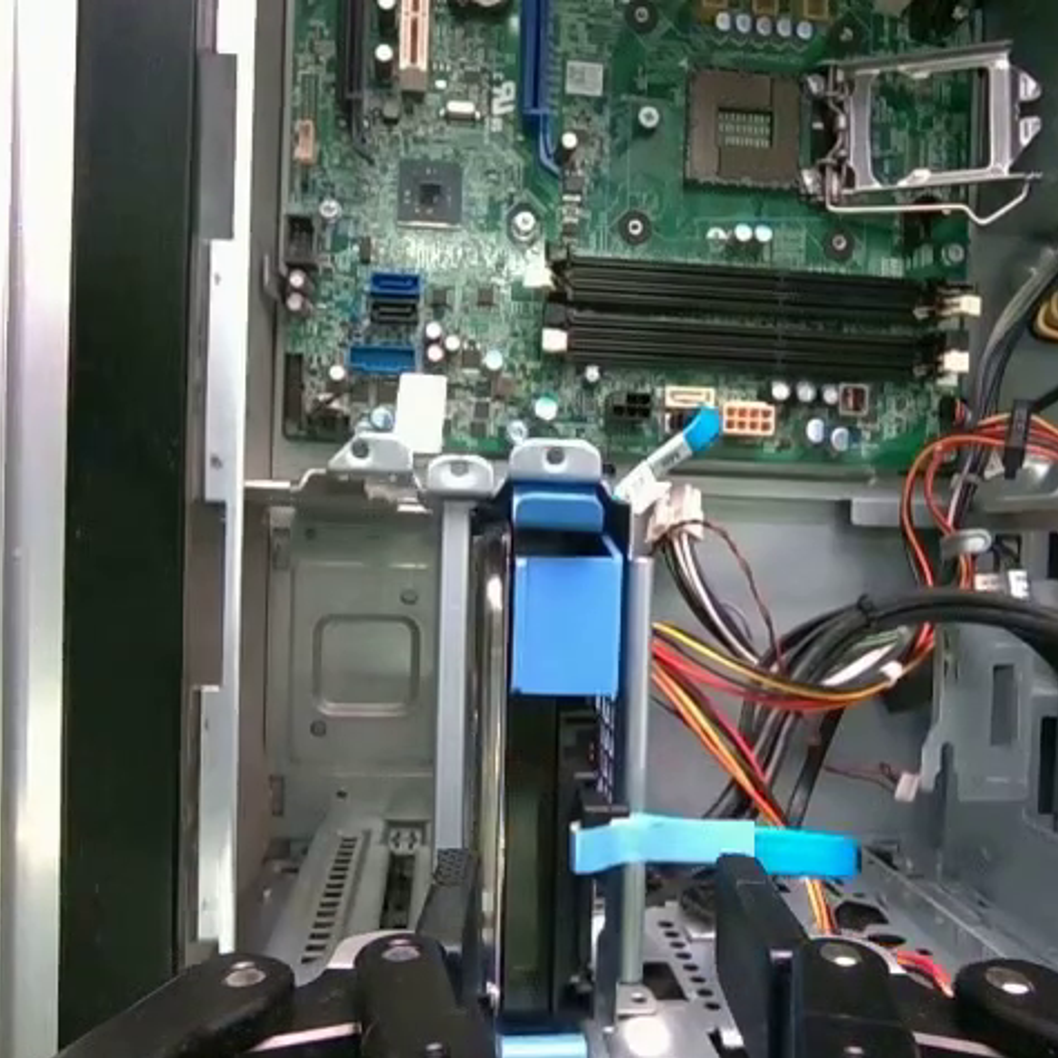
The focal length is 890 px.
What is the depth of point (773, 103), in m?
0.315
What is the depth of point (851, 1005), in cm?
9.8
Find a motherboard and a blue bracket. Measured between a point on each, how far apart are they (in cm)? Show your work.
Motherboard: pixel (552, 213), depth ≈ 30.9 cm
Blue bracket: pixel (641, 838), depth ≈ 16.4 cm
Offset in the image plane ≈ 17.2 cm
Depth offset = 30.9 - 16.4 = 14.5 cm
Distance = √(offset in the image plane² + depth offset²) = √(17.2² + 14.5²) = 22.5 cm
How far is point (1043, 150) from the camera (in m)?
0.297
